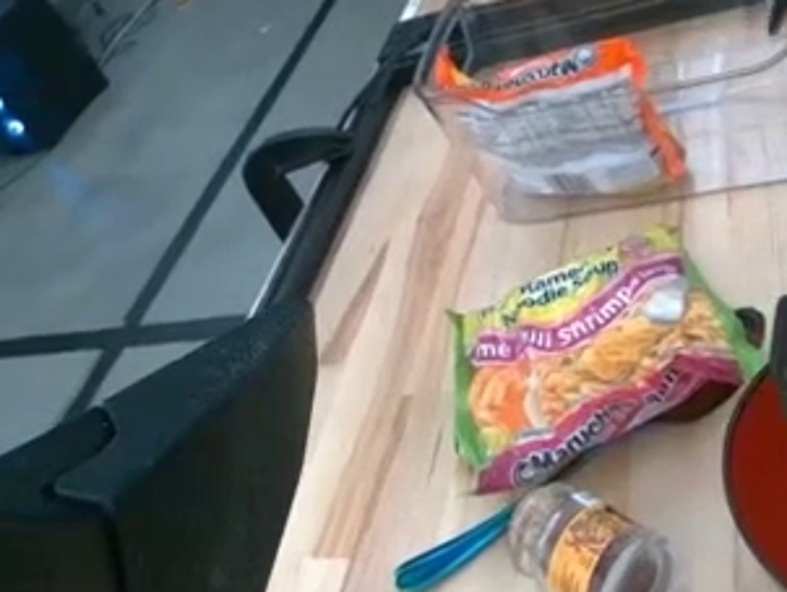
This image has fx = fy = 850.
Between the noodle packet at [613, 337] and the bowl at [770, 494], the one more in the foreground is the bowl.
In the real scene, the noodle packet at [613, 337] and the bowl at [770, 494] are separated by 11 centimeters, point to point.
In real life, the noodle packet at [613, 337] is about 13 centimeters long.
